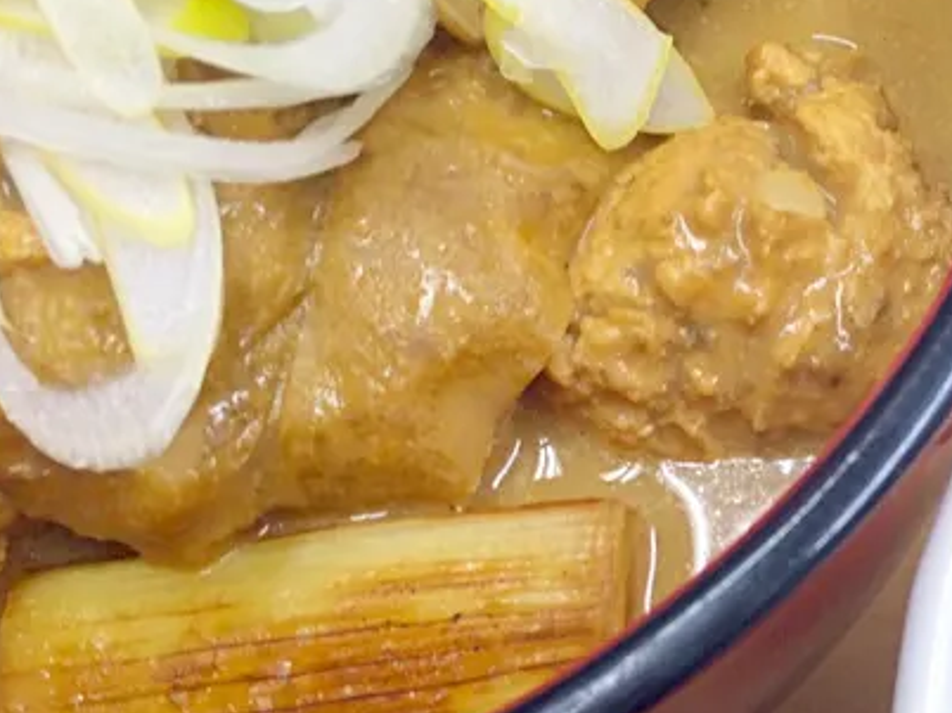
1. To grasp the meatball at (754, 268), what opening width is needed (cm)? Answer in JSON.
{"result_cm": 3.1}
